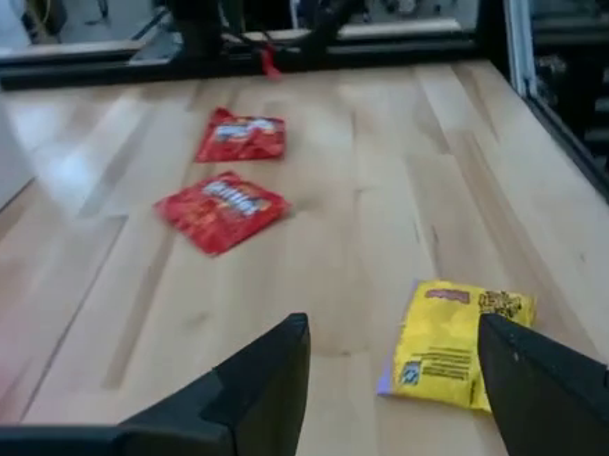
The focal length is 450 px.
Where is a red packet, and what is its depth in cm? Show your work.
Pixel: (242, 137)
Edge pixels: (204, 135), (285, 135)
Size in the image = 285 - 204 = 81 px
Real size ≈ 7.7 cm
Distance from the camera = focal length · real size / size in the image = 450 · 7.7 / 81 = 42.8 cm
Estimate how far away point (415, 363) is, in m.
0.221
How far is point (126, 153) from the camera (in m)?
0.419
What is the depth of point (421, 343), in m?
0.228
